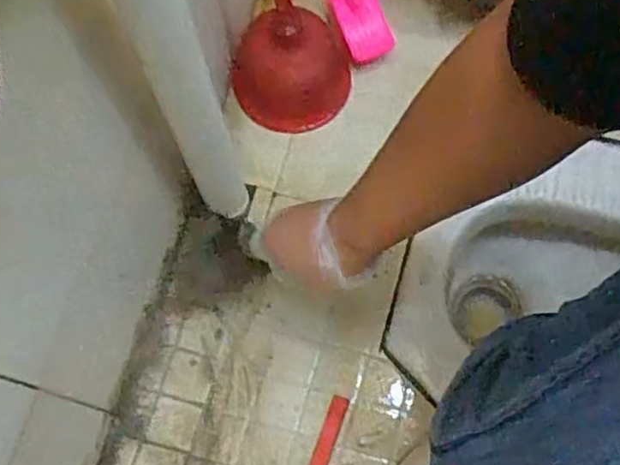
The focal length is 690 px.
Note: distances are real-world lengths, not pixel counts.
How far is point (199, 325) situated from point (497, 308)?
0.36 metres

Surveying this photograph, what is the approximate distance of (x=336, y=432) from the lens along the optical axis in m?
0.68

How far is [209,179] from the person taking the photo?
29.88 inches

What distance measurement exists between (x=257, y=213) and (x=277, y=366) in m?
0.17

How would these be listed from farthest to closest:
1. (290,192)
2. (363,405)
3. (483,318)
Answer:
(483,318), (290,192), (363,405)

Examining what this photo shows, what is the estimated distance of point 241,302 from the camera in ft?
2.38

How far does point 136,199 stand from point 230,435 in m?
0.25

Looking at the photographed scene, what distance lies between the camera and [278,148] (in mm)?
778

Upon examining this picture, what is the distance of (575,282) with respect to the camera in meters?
0.78

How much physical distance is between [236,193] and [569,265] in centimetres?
39.6

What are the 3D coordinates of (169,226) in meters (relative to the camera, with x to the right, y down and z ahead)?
(-0.139, -0.005, 0.696)

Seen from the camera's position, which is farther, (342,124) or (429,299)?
(342,124)

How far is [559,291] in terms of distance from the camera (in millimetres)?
792

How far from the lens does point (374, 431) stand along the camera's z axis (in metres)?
0.67

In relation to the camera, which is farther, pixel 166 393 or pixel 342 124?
pixel 342 124

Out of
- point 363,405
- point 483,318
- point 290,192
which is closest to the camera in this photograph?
point 363,405

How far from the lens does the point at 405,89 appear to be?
793 mm

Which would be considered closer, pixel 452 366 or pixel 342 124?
pixel 452 366

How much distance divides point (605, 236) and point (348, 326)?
30.8 cm

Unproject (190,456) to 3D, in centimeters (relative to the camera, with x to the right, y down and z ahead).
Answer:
(-11.9, 22.4, 67.6)

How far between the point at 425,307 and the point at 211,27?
0.35m

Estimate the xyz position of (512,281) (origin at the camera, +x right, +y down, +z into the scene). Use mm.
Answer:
(247, 59, 822)

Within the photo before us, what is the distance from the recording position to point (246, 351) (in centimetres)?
70.7
